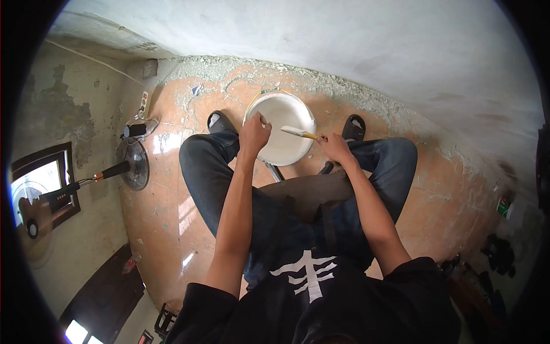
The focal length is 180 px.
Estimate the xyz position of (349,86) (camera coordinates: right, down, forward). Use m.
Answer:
(0.361, -0.438, 0.817)

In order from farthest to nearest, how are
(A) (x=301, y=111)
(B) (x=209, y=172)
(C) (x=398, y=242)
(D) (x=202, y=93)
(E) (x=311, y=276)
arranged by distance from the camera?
(D) (x=202, y=93), (A) (x=301, y=111), (B) (x=209, y=172), (C) (x=398, y=242), (E) (x=311, y=276)

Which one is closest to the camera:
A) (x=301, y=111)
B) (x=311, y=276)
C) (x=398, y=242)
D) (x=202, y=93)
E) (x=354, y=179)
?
(x=311, y=276)

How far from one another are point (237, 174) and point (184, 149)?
0.149 meters

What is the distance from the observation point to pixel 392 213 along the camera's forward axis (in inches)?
15.40

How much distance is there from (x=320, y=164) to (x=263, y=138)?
56.0 centimetres

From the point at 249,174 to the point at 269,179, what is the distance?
563 millimetres

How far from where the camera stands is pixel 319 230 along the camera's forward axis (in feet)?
1.396

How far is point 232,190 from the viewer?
371mm

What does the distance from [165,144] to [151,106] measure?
284mm

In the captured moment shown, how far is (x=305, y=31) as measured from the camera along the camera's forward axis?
0.423 metres

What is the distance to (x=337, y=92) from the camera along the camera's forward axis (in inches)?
32.78

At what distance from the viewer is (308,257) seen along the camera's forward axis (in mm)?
327

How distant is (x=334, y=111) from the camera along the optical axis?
33.77 inches

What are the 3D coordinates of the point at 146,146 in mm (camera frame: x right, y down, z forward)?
(-896, -152, 907)

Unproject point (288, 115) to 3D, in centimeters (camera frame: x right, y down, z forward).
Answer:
(3.2, -24.5, 78.5)

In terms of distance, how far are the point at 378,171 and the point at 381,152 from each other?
69 mm

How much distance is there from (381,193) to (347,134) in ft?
1.595

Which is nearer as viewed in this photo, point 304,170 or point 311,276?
point 311,276

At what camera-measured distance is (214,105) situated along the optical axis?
0.854 m

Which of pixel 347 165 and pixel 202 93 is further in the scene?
pixel 202 93

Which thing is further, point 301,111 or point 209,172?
point 301,111

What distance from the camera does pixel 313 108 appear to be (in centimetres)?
85.9
